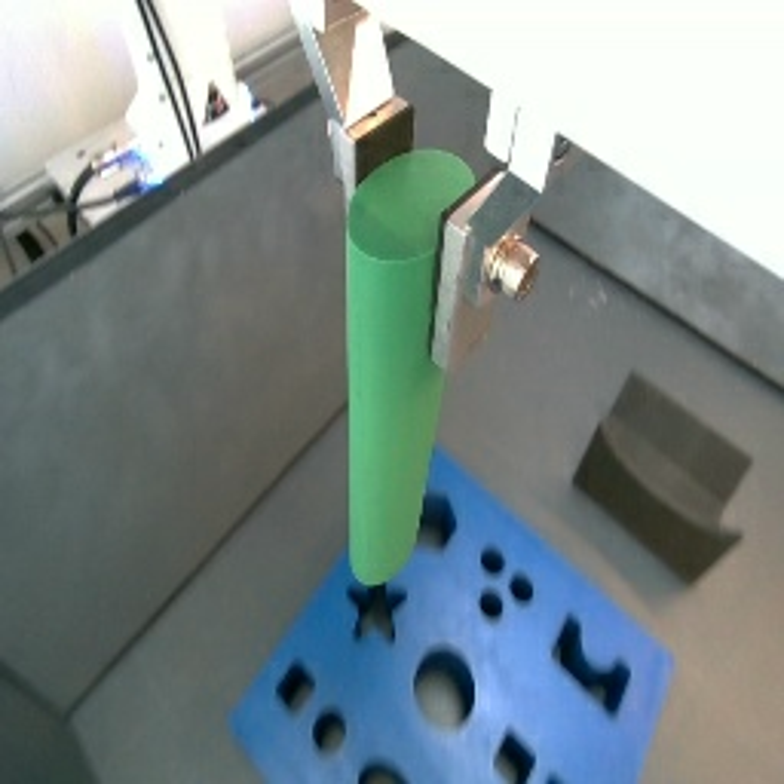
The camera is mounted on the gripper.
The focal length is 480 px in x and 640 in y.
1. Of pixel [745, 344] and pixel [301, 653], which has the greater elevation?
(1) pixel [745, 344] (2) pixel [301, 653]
(2) pixel [301, 653]
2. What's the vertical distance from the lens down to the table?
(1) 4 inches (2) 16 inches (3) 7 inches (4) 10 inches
(2) 16 inches
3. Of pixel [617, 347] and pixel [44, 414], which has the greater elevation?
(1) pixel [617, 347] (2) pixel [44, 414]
(2) pixel [44, 414]
